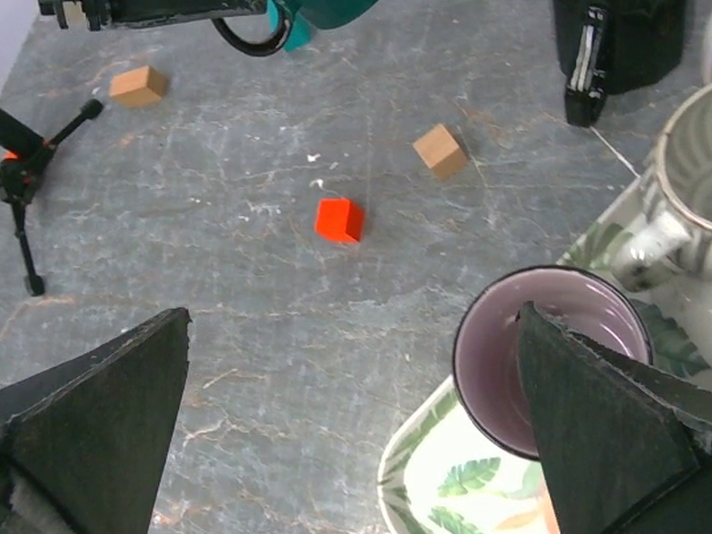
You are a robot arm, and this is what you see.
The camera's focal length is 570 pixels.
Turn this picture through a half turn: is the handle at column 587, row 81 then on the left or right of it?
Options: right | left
left
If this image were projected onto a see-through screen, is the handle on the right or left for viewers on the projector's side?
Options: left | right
right
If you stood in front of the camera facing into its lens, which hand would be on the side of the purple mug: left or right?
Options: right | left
left
